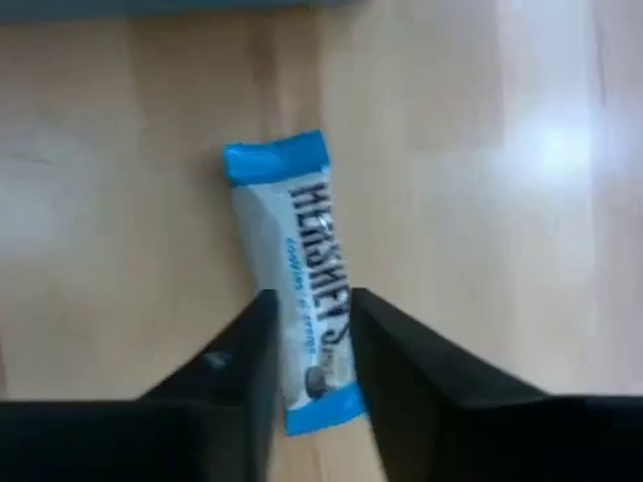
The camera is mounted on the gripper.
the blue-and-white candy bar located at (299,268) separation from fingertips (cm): 2
